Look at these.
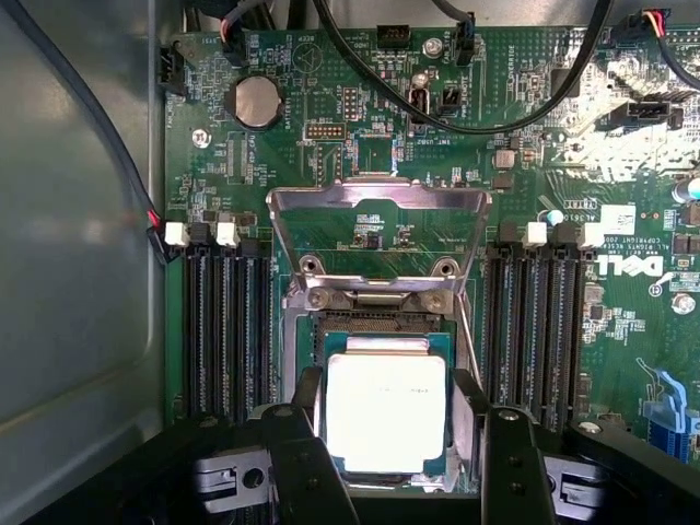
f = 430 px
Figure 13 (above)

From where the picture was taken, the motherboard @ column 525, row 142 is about 6.7 inches away.
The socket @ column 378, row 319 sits 6.8 inches from the camera.
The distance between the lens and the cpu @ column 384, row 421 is 5.4 inches.
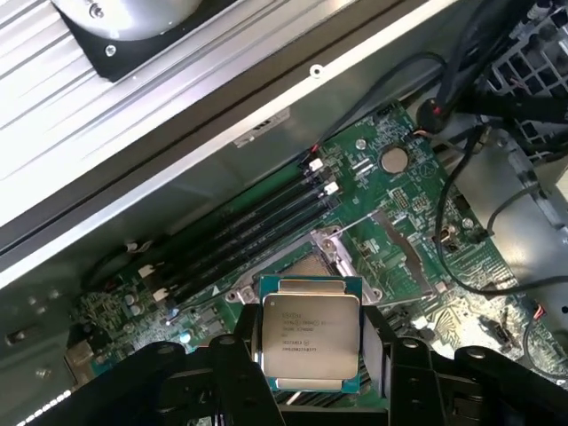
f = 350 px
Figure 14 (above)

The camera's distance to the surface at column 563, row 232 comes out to 10.9 inches.
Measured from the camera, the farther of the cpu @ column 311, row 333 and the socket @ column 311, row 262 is the socket.
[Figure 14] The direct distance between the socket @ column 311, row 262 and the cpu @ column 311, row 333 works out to 5.1 inches.
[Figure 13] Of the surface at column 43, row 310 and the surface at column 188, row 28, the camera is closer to the surface at column 43, row 310.
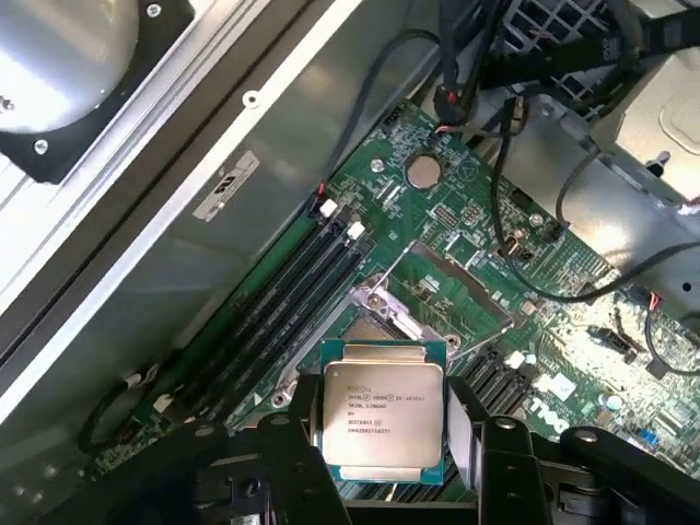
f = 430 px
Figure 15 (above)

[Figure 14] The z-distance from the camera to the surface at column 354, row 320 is 5.3 inches.
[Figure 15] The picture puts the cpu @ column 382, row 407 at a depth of 5.3 inches.
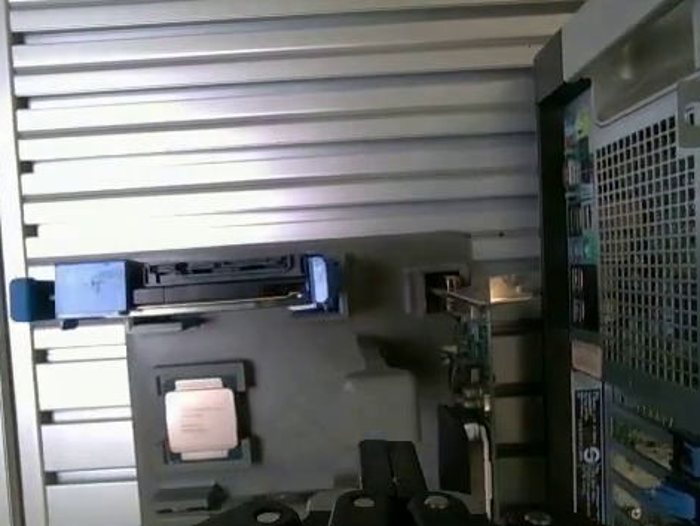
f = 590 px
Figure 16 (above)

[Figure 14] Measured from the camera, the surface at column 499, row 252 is 10.4 inches away.
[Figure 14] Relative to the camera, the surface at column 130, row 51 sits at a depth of 11.9 inches.
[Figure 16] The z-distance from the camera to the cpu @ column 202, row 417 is 13.4 inches.
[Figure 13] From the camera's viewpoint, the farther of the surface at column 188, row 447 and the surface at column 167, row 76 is the surface at column 167, row 76.
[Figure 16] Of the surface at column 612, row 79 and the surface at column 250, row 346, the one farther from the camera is the surface at column 250, row 346.
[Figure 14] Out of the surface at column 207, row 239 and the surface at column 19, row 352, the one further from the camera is the surface at column 207, row 239.
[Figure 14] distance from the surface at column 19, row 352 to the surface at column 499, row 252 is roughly 12.6 inches
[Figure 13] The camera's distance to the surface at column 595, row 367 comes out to 6.8 inches.
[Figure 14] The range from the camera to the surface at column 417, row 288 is 10.5 inches.
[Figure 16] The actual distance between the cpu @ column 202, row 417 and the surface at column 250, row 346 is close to 2.0 inches.
